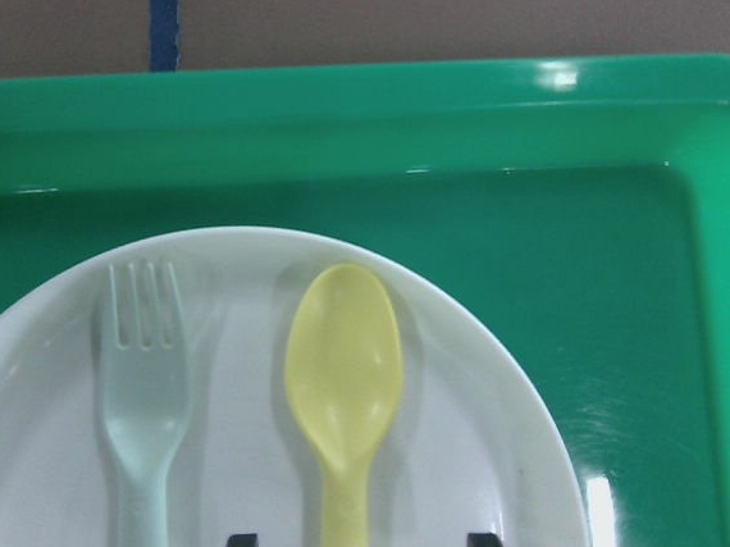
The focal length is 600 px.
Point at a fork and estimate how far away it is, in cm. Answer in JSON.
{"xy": [144, 381], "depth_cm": 16.6}
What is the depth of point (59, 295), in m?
0.162
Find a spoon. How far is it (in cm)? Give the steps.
Pixel: (345, 361)
Edge pixels: (288, 404), (400, 404)
Apparent size = 400 - 288 = 112 px
Real size: about 3.1 cm
Depth = focal length * real size / apparent size = 600 * 3.1 / 112 = 16.6 cm
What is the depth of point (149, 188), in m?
0.180
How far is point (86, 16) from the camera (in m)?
0.186
